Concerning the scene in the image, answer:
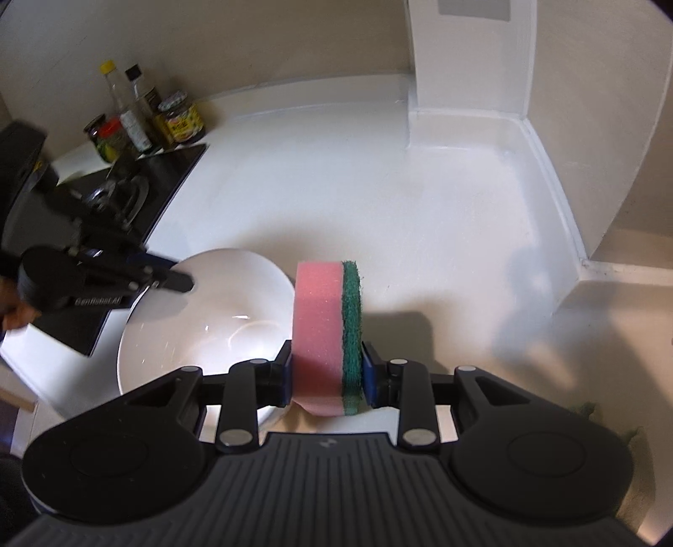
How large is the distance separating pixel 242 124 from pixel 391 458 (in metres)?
0.583

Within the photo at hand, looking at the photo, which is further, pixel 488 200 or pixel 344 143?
pixel 344 143

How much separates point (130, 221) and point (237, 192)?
0.605ft

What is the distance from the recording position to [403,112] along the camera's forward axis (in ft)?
1.424

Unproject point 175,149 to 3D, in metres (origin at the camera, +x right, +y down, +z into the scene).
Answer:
(-0.292, -0.235, 0.522)

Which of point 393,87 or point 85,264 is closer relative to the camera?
point 85,264

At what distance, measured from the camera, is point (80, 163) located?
2.163ft

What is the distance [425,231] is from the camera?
0.986ft

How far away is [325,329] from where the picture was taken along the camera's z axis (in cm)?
12.9

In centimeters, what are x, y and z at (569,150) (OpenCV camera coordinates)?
(21.3, -10.6, 19.9)

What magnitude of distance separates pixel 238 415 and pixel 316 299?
0.249ft

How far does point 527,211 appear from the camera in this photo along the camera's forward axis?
286 millimetres

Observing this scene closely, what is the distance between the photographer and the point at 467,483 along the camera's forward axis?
1.62 inches

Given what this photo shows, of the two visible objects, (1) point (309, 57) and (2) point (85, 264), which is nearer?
(2) point (85, 264)

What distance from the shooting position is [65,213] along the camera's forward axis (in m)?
0.177

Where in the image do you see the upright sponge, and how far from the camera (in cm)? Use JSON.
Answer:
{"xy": [326, 333], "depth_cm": 12.8}

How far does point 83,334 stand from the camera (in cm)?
31.1

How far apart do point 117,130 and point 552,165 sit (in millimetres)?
745

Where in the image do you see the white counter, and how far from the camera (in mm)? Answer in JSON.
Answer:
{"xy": [337, 189], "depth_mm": 360}
